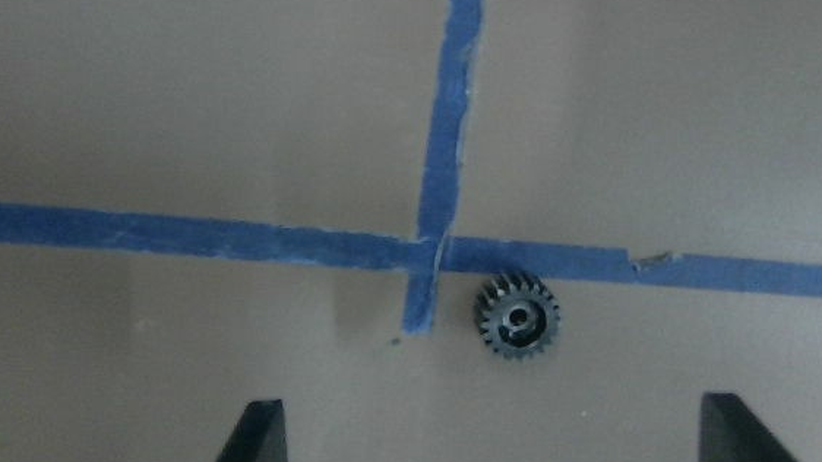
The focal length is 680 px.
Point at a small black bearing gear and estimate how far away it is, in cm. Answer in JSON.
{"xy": [517, 317], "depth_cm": 18.1}
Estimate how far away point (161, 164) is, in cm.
16.6
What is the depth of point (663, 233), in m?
0.188
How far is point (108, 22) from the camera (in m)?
0.158
